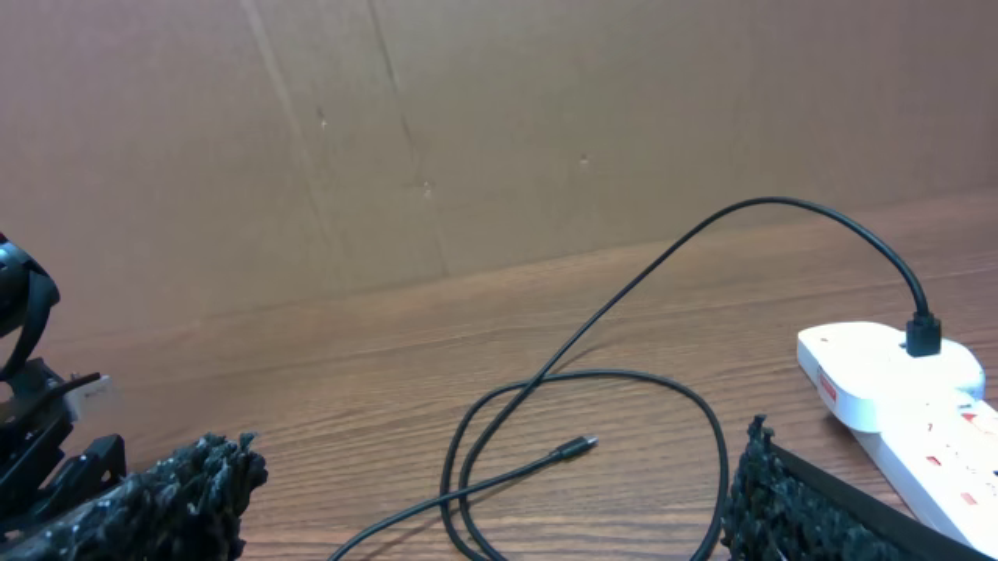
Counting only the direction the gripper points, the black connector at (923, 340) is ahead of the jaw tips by 0.153 metres.
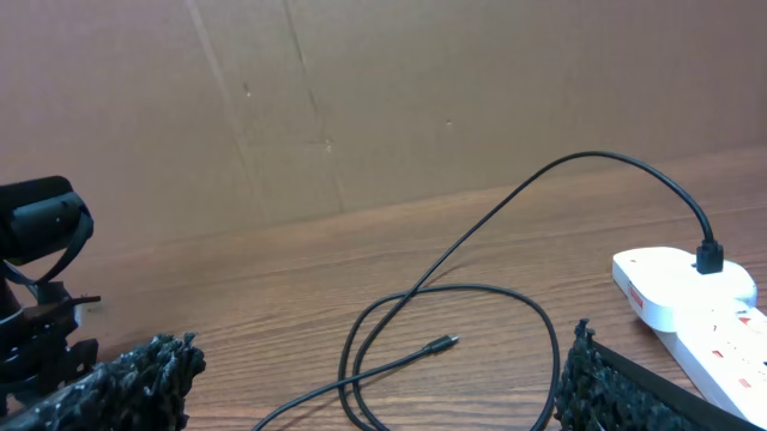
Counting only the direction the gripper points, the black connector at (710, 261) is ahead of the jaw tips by 0.153 metres.
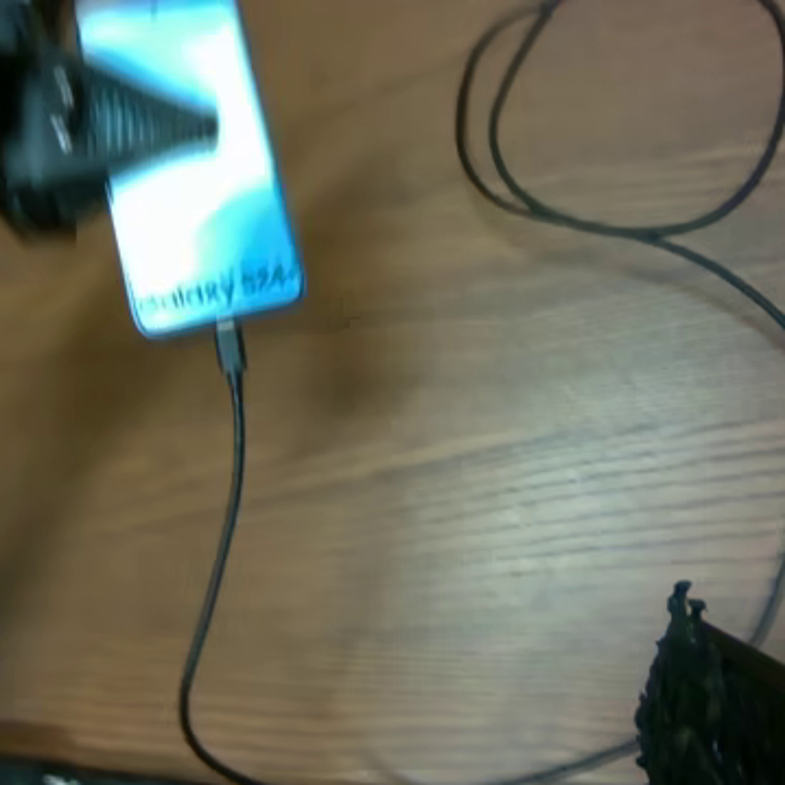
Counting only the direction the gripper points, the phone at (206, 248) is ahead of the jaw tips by 0.244 metres.
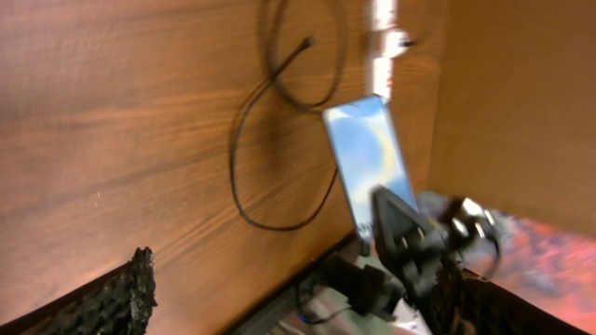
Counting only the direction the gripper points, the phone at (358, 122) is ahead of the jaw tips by 0.261 metres.
